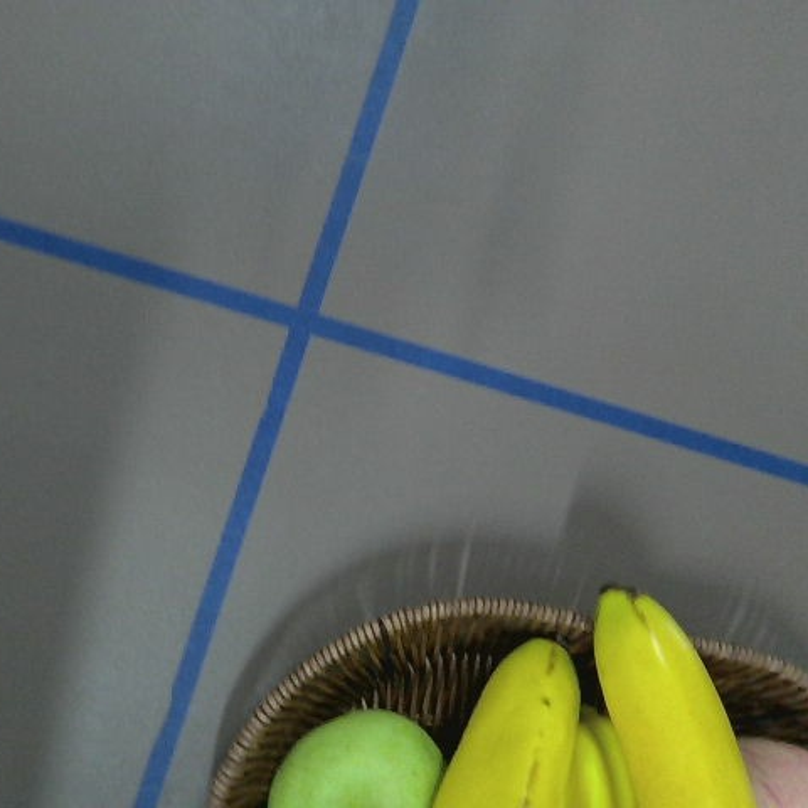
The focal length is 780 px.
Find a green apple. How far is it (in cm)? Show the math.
Location: (357, 768)
Endpoints: (285, 758), (441, 758)
Size in pixels = 441 - 285 = 156 px
Physical size: about 6.4 cm
Distance from the camera = focal length * physical size / size in pixels = 780 * 6.4 / 156 = 32.0 cm
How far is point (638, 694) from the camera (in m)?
0.292
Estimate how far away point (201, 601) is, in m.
0.352
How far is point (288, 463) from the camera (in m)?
0.353
